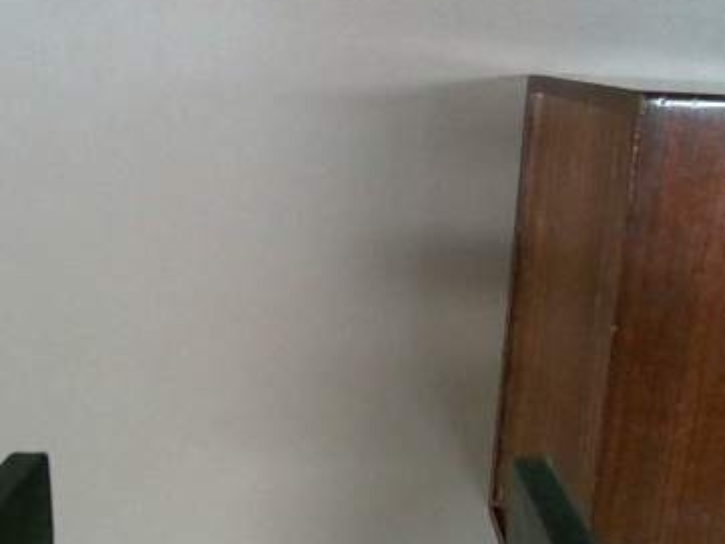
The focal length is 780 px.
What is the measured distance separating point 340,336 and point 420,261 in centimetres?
8.5

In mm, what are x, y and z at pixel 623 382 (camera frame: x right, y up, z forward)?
(127, -53, 392)

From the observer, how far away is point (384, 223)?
22.96 inches

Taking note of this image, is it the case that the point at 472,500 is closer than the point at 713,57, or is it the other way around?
the point at 713,57

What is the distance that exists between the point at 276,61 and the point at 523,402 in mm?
297

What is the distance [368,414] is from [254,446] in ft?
0.31

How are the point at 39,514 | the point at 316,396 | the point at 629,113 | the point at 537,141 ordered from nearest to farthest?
the point at 39,514
the point at 629,113
the point at 537,141
the point at 316,396

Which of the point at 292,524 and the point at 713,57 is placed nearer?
the point at 713,57

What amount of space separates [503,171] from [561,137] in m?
0.10

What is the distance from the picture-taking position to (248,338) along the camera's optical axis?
60.5 centimetres

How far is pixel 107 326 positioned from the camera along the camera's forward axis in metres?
0.60

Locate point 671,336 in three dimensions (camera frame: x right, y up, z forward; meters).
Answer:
(0.149, -0.030, 0.385)

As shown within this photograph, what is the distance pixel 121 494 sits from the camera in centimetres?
64.0

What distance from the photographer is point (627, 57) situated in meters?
0.55

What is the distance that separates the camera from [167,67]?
0.55 m

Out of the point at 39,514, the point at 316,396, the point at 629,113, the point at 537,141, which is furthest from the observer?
the point at 316,396

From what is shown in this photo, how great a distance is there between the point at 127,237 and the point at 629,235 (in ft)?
1.21

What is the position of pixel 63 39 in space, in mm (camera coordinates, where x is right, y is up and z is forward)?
(-215, 167, 538)

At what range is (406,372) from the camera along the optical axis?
617 millimetres

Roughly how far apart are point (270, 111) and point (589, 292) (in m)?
0.27

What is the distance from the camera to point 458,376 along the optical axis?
2.032 feet

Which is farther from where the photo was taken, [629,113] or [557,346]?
[557,346]

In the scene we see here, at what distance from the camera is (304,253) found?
588mm
